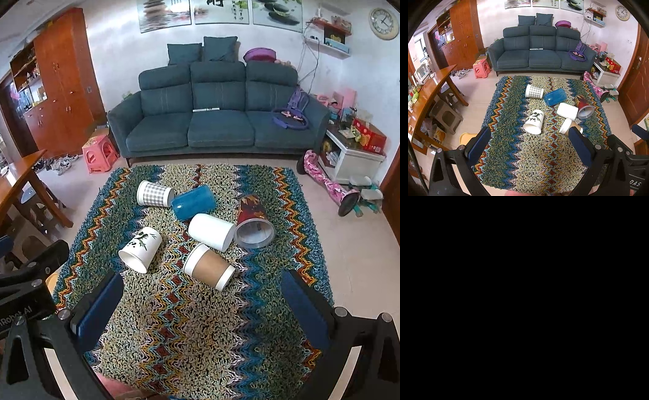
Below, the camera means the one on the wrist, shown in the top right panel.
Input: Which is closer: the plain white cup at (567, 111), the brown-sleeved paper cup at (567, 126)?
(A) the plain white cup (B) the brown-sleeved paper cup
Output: (B)
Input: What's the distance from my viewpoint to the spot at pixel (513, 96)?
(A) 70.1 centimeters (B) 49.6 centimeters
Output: (B)
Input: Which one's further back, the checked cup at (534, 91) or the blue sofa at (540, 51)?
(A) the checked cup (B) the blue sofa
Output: (B)
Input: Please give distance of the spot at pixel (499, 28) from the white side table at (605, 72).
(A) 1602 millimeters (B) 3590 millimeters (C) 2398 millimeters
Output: (C)
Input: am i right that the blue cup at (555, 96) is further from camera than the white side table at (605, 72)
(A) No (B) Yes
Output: (A)
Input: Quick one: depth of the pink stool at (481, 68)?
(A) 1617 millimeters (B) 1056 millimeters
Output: (A)
